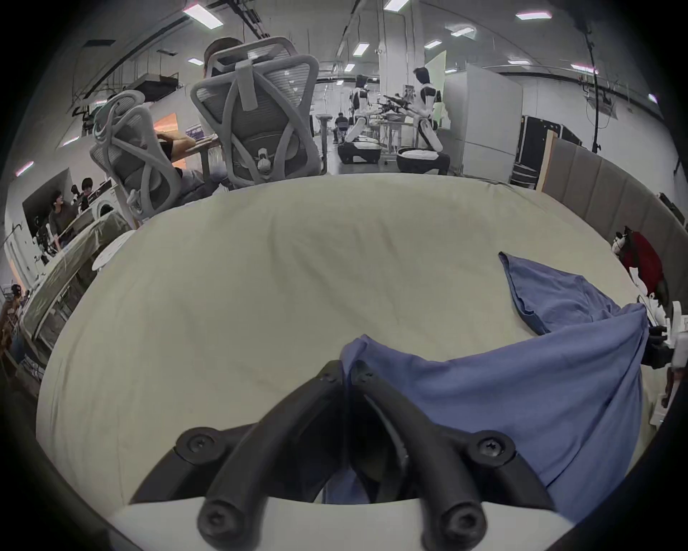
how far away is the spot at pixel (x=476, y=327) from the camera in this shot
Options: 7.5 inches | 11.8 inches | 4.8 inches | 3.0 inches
7.5 inches
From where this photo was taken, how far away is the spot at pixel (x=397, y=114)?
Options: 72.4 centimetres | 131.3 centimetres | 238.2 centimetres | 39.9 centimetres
238.2 centimetres
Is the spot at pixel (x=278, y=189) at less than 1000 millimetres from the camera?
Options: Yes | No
Yes
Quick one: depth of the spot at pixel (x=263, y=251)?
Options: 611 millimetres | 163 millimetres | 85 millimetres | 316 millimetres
316 millimetres
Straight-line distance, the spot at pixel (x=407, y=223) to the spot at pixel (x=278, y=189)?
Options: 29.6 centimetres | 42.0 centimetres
42.0 centimetres
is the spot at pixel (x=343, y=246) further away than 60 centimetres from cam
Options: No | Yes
No
